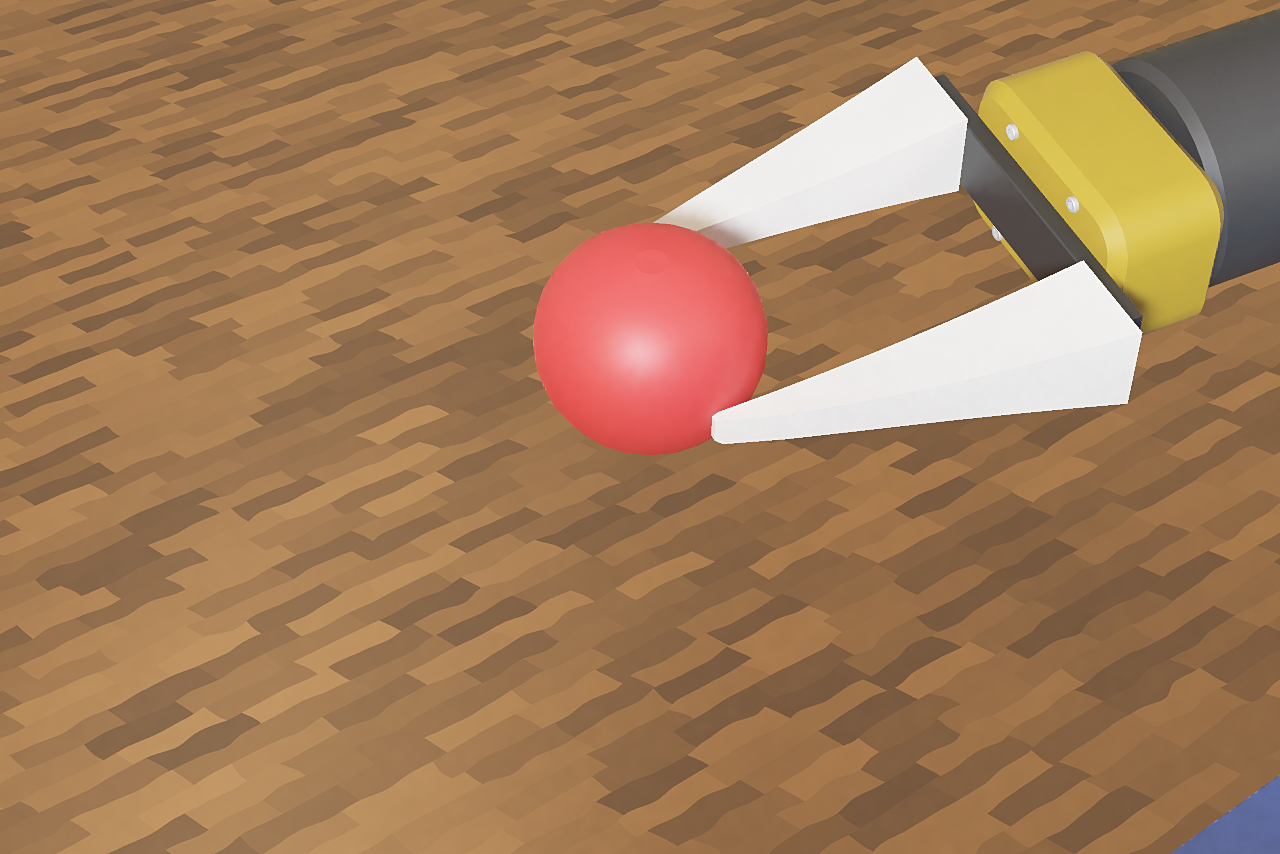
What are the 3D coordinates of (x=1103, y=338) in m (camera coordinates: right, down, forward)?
(0.130, -0.025, 0.767)

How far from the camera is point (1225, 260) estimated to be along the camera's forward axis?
811 millimetres

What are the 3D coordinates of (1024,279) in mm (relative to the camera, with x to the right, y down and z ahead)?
(370, -142, 2642)

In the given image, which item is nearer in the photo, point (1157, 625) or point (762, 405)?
point (762, 405)

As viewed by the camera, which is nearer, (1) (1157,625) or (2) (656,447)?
(2) (656,447)

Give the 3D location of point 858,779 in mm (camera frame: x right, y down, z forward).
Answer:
(154, 249, 1935)

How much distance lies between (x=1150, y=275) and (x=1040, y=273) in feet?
0.12

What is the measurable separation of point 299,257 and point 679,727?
90.6 centimetres

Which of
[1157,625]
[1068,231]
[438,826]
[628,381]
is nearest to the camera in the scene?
[628,381]

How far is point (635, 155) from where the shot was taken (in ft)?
9.63

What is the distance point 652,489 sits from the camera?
2304 mm

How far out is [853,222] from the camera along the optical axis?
2.77 m

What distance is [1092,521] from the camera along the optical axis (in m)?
2.24

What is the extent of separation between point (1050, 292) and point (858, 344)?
1753mm

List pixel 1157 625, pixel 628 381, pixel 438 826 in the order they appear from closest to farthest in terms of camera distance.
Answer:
1. pixel 628 381
2. pixel 438 826
3. pixel 1157 625

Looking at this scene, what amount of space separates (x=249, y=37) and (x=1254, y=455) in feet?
4.79

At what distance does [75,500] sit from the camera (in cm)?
231.3

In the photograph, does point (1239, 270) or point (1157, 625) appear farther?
point (1157, 625)

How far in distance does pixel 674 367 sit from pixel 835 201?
4.17 inches

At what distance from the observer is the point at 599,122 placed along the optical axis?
9.907ft

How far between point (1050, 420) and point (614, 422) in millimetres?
1676

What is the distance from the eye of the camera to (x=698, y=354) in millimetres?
747

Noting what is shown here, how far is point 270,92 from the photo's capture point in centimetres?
312.4
